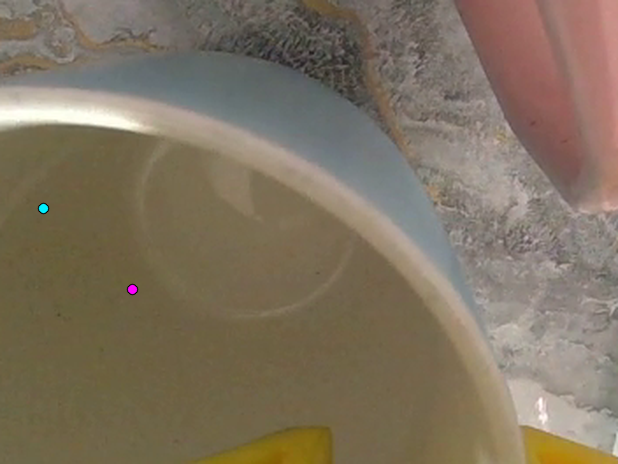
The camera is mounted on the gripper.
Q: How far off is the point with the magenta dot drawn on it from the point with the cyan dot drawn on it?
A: roughly 29 millimeters
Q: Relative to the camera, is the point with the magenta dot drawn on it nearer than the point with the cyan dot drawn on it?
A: nope
